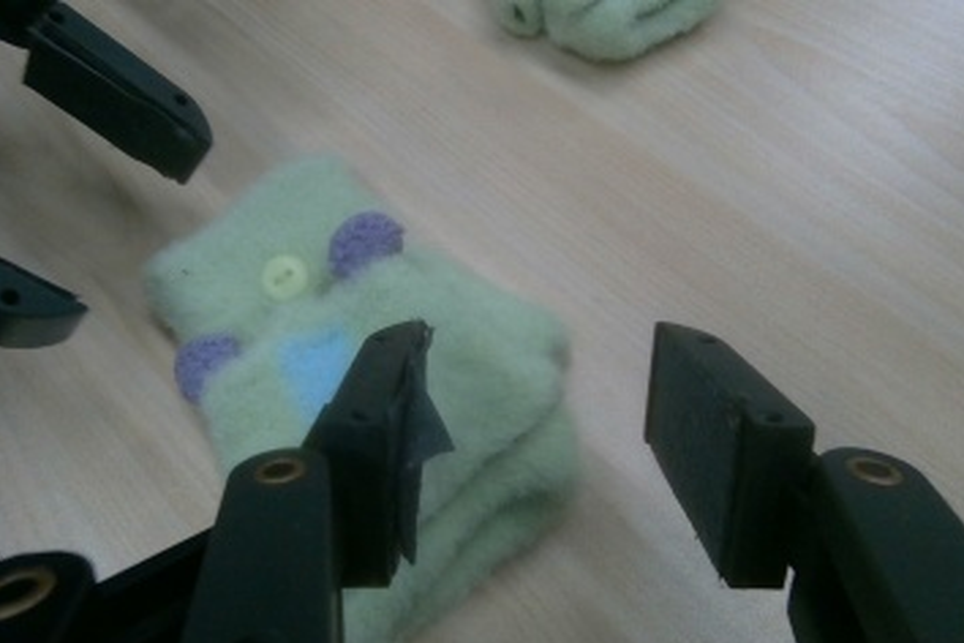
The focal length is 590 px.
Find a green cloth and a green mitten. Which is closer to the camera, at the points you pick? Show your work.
Green cloth: at (270, 339), depth ≈ 13.0 cm
Green mitten: at (605, 31), depth ≈ 17.5 cm
Comparison: 13.0 < 17.5
Answer: green cloth
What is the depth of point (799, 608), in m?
0.068
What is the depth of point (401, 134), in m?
0.181
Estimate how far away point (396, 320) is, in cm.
12.8
